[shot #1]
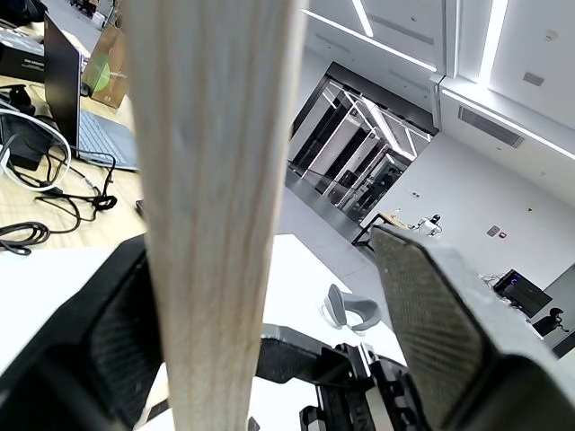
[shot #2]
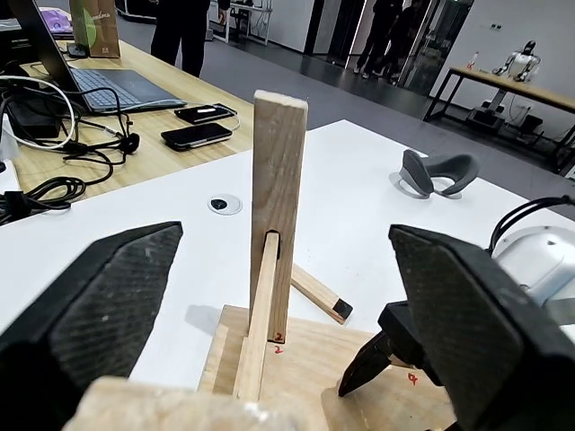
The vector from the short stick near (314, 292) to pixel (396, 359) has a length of 13.1 cm.
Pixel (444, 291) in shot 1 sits 5.8 cm from the camera.
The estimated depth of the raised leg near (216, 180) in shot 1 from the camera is 5.0 cm.
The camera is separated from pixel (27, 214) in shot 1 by 45.0 cm.
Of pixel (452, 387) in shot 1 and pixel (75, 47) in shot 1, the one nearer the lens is pixel (452, 387) in shot 1.
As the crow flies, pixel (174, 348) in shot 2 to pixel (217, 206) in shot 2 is 24.0 cm.
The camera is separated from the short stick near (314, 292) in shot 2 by 34.8 cm.
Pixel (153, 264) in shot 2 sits 7.8 cm from the camera.
